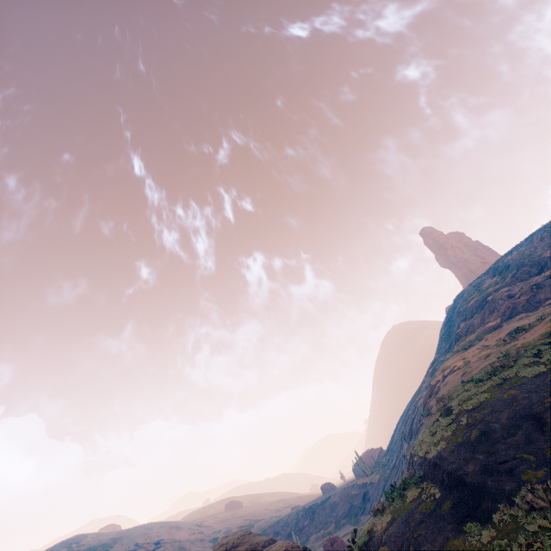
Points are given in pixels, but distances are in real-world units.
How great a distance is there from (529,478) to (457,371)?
17020 millimetres

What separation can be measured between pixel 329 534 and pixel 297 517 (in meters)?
11.3

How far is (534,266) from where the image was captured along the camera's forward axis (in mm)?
38969

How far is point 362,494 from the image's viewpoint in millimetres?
45062

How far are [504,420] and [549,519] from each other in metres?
5.00

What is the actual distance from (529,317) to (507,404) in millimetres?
21741

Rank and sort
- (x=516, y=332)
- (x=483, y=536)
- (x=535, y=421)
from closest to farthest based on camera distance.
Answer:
(x=483, y=536) → (x=535, y=421) → (x=516, y=332)

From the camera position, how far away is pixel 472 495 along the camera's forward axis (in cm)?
1081

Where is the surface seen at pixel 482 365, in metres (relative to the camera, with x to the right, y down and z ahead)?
(16.35, 7.10, 21.75)

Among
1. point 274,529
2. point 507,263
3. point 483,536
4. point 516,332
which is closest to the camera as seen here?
point 483,536

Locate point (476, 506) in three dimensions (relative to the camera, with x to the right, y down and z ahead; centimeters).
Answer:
(762, 876, 1044)

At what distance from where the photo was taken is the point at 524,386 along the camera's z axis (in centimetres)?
1384

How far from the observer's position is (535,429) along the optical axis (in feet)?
37.7

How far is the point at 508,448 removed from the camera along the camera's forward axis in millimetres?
11352

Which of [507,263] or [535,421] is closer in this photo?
[535,421]

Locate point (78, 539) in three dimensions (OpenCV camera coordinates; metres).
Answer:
(-47.75, 64.05, 66.88)

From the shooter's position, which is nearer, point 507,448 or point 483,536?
point 483,536

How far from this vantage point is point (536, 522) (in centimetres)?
830

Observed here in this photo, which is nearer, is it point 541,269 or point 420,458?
point 420,458

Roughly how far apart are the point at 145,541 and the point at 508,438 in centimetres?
7983

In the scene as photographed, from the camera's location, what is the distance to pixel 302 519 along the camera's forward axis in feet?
167

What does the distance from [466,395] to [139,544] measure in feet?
254

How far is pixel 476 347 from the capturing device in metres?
28.8
